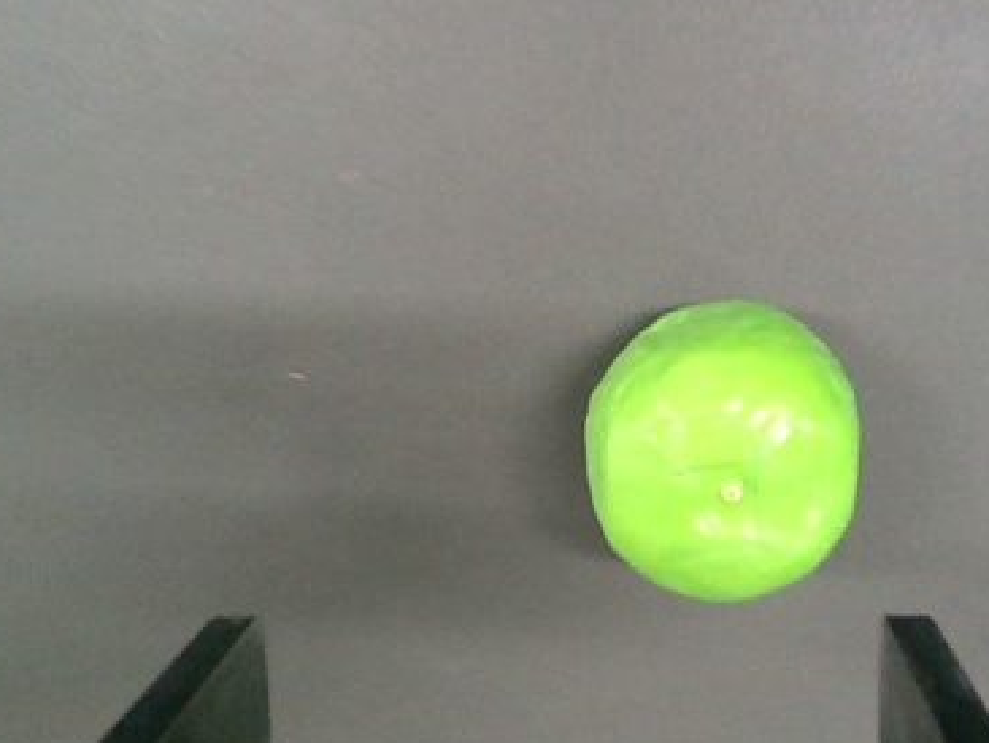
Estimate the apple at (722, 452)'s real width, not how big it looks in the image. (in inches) 2.6
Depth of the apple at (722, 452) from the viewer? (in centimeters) 24.2
